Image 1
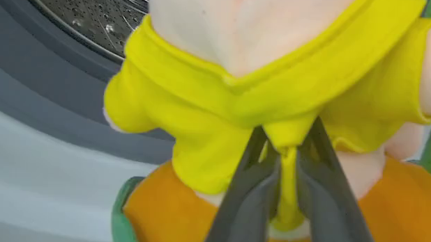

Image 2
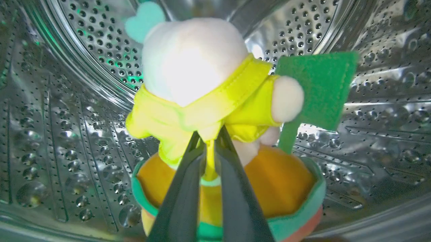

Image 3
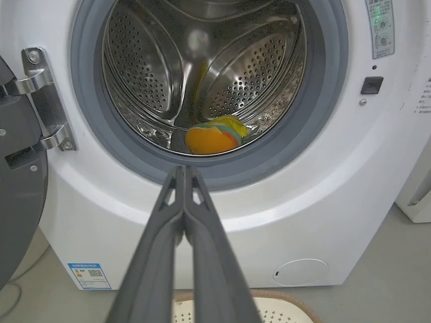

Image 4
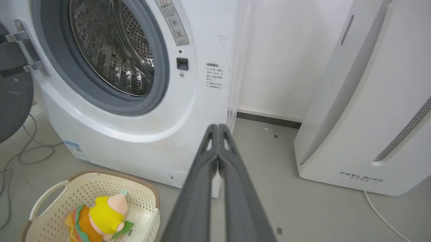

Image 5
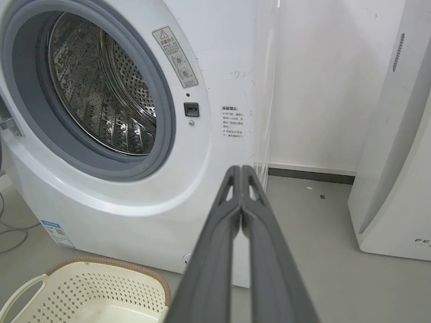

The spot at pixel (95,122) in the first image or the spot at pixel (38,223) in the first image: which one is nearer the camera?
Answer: The spot at pixel (95,122) in the first image.
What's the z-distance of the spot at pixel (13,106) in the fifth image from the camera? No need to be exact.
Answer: 47 centimetres.
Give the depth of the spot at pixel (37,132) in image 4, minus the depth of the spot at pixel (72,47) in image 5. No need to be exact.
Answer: 34 centimetres.
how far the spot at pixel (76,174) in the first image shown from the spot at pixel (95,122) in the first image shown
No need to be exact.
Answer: 6 centimetres.
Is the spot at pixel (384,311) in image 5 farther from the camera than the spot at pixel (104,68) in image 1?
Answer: Yes.
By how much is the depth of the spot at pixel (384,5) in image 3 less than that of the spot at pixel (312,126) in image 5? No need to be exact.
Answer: 52 centimetres.
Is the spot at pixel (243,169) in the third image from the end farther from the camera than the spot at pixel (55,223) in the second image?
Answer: Yes.
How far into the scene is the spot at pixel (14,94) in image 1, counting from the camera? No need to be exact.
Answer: 22 centimetres.
